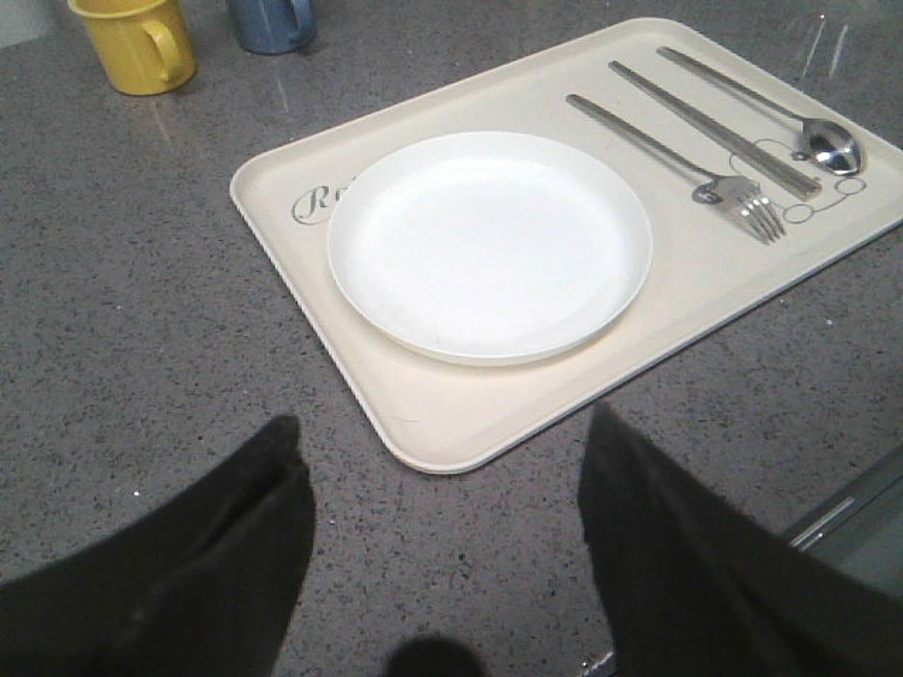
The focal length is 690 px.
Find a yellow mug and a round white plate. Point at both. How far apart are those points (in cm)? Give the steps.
Yellow mug: pixel (134, 41), depth ≈ 48.9 cm
Round white plate: pixel (487, 244), depth ≈ 40.7 cm
Difference in the image plane ≈ 28.6 cm
Depth difference = 48.9 - 40.7 = 8.2 cm
Distance = sqrt(difference in the image plane^2 + depth difference^2) = sqrt(28.6^2 + 8.2^2) = 29.8 cm
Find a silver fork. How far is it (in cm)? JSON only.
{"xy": [731, 186], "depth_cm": 42.9}
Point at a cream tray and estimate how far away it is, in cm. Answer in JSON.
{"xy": [467, 423], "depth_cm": 33.1}
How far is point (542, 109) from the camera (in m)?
0.495
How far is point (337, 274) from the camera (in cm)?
37.5
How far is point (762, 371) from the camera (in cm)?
34.4
